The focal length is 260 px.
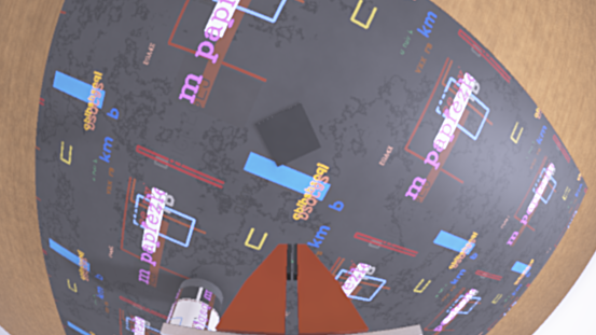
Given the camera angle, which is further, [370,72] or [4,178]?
[4,178]

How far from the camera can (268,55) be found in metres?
0.222

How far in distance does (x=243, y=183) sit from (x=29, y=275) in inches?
92.74

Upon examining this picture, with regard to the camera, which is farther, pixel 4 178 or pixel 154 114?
pixel 4 178

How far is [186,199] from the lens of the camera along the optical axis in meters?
0.263

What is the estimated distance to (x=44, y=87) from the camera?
0.201 m

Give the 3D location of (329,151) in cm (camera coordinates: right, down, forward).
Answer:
(3.1, -1.6, 25.7)

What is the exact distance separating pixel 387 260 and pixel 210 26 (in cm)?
33.7

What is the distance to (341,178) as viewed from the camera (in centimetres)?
26.8

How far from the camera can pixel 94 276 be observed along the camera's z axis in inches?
11.62

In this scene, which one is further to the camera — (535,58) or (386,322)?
(535,58)

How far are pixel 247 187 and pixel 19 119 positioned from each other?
151.9 centimetres

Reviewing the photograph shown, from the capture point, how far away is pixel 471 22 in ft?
2.726

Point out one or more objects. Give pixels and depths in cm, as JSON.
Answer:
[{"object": "tile", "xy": [288, 135], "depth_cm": 24.6}, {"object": "bottle", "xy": [192, 312], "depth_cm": 24.7}]

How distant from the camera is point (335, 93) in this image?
0.783 ft

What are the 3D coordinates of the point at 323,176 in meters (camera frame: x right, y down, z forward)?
(0.026, 0.009, 0.266)

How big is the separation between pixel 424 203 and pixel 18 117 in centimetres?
171.5

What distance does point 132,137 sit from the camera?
23.5 centimetres
